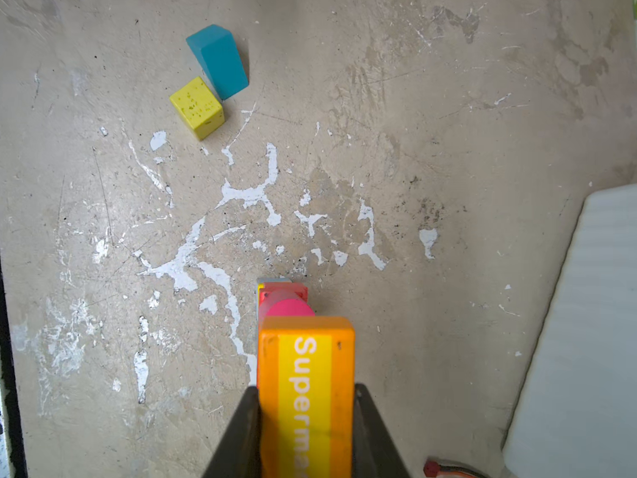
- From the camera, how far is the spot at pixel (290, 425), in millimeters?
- approx. 80 millimeters
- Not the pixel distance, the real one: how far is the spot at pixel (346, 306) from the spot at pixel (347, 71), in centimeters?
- approx. 21.8 centimeters
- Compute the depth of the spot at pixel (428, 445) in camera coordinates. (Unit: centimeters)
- approx. 30.4 centimeters
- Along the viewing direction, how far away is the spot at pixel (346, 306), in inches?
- approx. 11.1 inches
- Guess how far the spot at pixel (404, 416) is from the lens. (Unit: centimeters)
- approx. 29.8 centimeters
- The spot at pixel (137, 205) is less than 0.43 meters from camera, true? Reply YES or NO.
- YES
